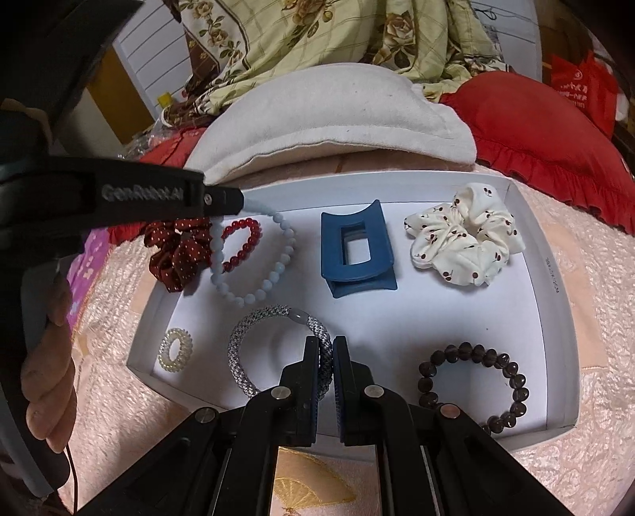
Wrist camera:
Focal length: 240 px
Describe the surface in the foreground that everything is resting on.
It is a pale pink, textured fabric cover that looks like a bedspread.

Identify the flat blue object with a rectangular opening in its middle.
It looks like a blue plastic hair claw clip.

Now determine: the spot at pixel (x=352, y=328) or the spot at pixel (x=270, y=99), which is farther from the camera?
the spot at pixel (x=270, y=99)

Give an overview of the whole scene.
A black gripper reaches over a shallow white box lid holding hair accessories and bracelets, including scrunchies, a blue clip and several beaded loops, and its jaws are at a silvery, braided-looking ring. Behind the box are a white cushion, a red ruffled cushion and a floral, checked fabric.

If you measured from the camera, would the spot at pixel (x=399, y=282) or the spot at pixel (x=412, y=387) be closer?
the spot at pixel (x=412, y=387)

If you measured from the camera, would the white scrunchie at (x=464, y=234) or the spot at pixel (x=391, y=116) be closer?
the white scrunchie at (x=464, y=234)

